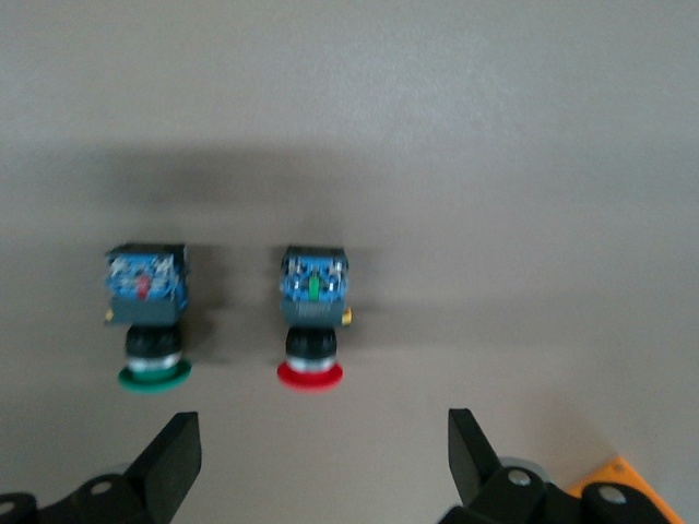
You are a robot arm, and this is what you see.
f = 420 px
Seen from the camera, the red button at (310, 378) lies at a depth of twenty-four centimetres.
The distance between the lens and the point at (418, 503) is thirty-one centimetres.
Comparing how far the point at (75, 66) and the point at (48, 401) are from the camera, the nearer is the point at (75, 66).
